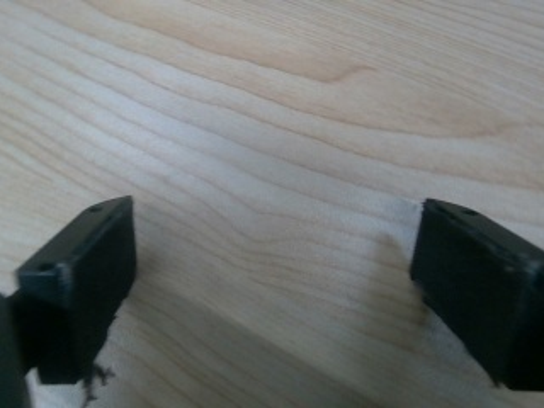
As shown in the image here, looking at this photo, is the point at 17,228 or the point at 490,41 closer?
the point at 17,228

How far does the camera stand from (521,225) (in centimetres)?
11.6

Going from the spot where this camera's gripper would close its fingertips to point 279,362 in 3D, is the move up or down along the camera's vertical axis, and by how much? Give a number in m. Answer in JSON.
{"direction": "down", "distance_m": 0.035}

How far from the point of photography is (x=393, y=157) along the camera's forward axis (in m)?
0.122

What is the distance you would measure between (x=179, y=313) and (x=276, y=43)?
0.101m

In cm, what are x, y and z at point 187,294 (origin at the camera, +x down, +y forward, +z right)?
(2.5, 10.0, -2.3)

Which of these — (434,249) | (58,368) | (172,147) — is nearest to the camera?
(58,368)

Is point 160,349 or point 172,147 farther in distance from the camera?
point 172,147

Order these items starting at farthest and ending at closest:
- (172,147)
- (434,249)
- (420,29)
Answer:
(420,29) > (172,147) > (434,249)

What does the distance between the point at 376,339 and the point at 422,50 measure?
10.4 centimetres

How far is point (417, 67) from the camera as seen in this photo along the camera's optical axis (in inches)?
5.40

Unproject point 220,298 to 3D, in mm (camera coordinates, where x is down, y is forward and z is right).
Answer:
(26, 100, -14)

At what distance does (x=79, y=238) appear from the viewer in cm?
6.6

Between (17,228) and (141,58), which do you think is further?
(141,58)

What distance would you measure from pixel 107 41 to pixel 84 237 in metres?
0.096

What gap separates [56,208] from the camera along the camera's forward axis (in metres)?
0.106

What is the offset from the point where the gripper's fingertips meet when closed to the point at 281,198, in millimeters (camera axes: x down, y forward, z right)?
(-8, 1, 4)

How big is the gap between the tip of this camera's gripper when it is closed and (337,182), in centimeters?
2.6

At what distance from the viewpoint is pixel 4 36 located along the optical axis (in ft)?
0.425

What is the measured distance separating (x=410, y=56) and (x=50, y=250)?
0.436 feet

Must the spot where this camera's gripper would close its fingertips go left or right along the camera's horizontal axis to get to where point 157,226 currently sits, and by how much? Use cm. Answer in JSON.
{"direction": "left", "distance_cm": 3.2}

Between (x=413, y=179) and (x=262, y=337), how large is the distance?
0.067 meters

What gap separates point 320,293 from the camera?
0.339ft

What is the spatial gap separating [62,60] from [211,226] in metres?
0.085

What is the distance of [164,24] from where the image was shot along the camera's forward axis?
137 mm

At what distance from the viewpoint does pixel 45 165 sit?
0.111 metres

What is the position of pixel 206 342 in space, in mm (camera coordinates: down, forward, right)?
(36, 96, -17)
